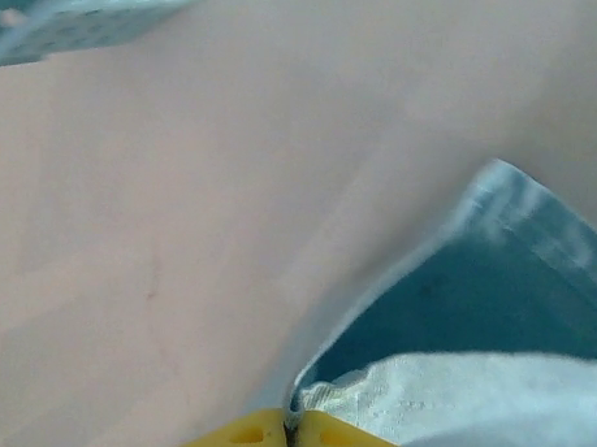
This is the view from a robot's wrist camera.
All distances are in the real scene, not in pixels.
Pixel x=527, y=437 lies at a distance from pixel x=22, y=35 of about 24.7 cm.
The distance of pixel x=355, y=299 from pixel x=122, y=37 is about 16.6 cm.
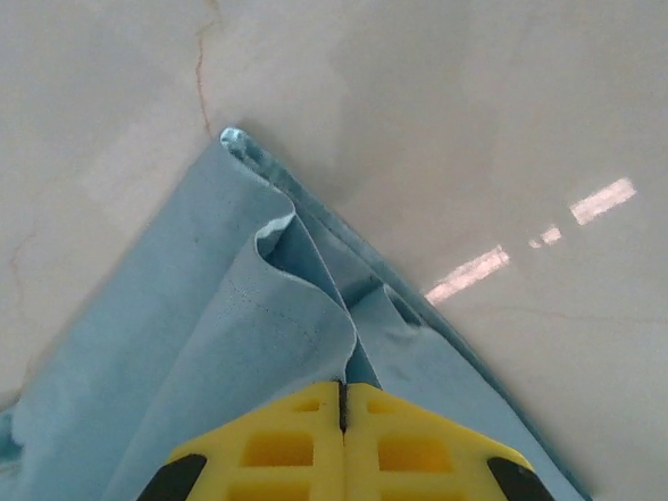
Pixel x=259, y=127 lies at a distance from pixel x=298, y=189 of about 2.3 cm.
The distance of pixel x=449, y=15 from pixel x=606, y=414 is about 15.5 cm.
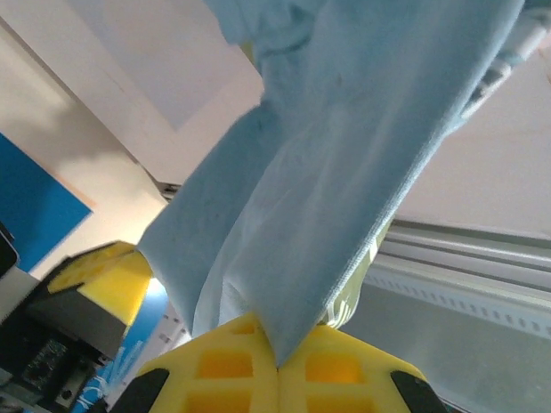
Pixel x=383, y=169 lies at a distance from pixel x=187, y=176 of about 54.3 cm.
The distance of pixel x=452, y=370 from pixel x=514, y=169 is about 45.4 cm.
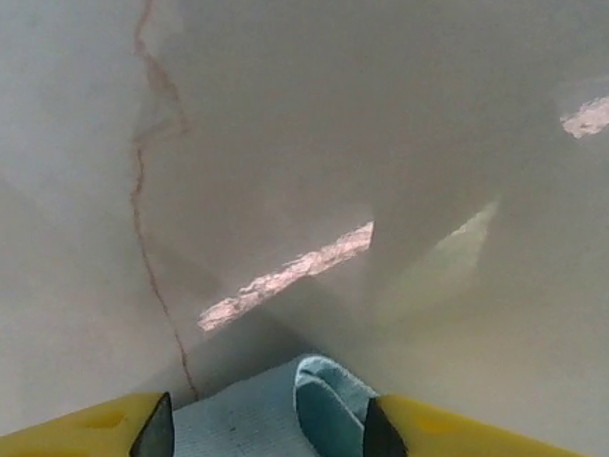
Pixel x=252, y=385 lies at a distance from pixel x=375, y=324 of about 2.7 cm.
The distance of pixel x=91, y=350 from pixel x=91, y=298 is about 1.4 cm.
